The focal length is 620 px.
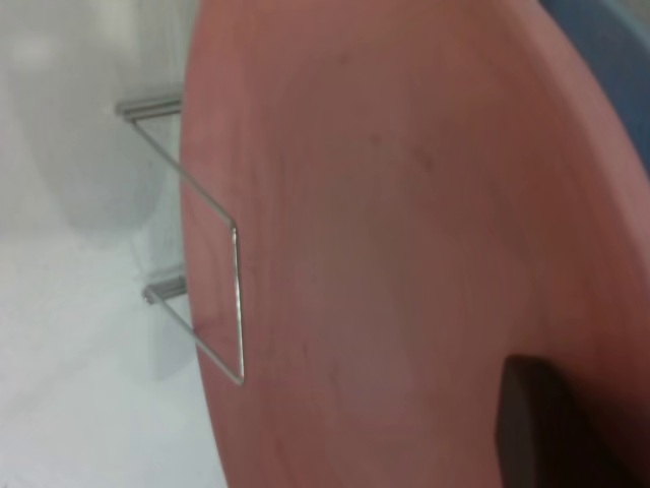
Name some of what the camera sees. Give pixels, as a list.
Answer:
- plate (406, 255)

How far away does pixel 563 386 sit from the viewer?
0.361ft

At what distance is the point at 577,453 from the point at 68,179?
22.7 cm

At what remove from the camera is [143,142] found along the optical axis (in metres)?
0.269

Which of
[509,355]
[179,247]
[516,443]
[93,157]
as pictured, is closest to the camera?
[516,443]

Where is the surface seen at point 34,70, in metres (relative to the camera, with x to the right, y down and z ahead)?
(-0.109, -0.068, 0.238)

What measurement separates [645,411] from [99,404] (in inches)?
10.30

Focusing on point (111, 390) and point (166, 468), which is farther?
point (166, 468)

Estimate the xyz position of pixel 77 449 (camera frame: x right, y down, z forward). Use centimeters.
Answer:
(-11.8, 9.8, 30.3)

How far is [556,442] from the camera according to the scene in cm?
9.3

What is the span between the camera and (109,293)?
28.4cm

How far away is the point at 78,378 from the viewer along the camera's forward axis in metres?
0.291

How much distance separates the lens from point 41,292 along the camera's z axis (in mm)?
268

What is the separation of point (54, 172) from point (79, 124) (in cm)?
2.2

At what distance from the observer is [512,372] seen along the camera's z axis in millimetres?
120

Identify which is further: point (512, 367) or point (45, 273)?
point (45, 273)

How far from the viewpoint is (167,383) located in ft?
1.041

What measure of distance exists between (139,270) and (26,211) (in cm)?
5.6
